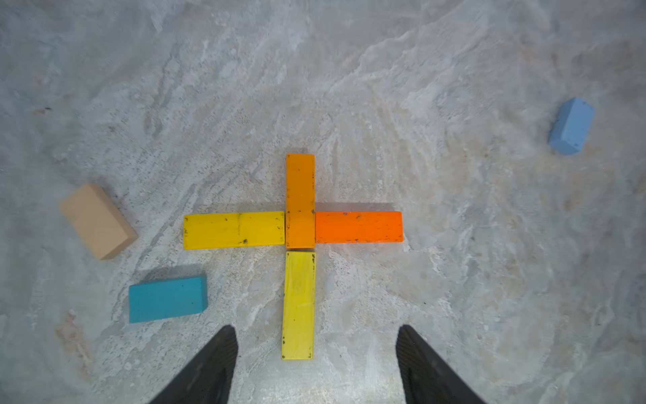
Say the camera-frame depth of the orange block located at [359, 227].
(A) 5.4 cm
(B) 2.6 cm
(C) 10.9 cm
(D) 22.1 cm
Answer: (D) 22.1 cm
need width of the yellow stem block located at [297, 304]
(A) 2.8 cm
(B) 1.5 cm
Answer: (A) 2.8 cm
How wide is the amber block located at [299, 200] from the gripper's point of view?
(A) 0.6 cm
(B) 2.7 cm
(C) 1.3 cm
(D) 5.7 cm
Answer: (B) 2.7 cm
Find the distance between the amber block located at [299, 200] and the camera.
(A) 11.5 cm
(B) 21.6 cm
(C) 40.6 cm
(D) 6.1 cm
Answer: (B) 21.6 cm
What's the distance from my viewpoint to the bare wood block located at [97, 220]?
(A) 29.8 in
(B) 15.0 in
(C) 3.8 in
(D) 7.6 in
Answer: (D) 7.6 in
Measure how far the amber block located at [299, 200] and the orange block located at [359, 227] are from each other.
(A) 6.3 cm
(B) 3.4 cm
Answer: (A) 6.3 cm
